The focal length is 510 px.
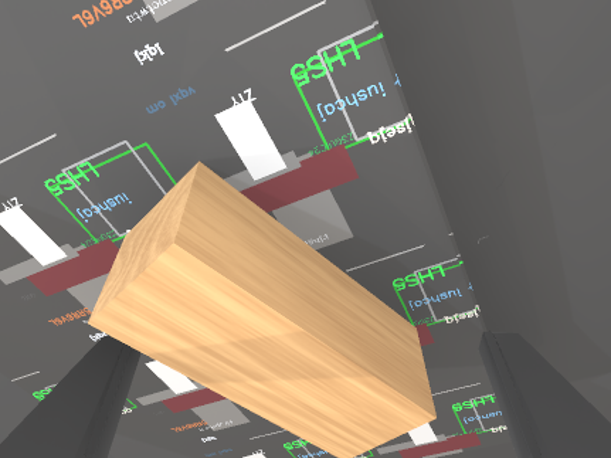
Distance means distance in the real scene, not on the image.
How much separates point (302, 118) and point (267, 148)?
0.037ft

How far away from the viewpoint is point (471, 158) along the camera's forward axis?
0.522ft

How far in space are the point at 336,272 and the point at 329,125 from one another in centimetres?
4.3

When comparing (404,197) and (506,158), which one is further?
(506,158)

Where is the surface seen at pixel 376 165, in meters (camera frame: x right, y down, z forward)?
(0.017, -0.015, 0.123)

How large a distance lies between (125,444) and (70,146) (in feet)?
0.447

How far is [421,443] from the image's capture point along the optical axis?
20.1 cm

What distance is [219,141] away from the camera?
119 millimetres

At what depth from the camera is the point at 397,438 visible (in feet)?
0.654

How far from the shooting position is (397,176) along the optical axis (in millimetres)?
125

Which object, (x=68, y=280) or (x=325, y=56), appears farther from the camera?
(x=68, y=280)

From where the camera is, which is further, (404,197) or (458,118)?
(458,118)

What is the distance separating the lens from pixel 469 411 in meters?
0.188

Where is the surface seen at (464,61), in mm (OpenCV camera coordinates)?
(43, -46, 140)

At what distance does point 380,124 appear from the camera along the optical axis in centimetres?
11.6

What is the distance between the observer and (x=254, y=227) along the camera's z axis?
4.83 inches
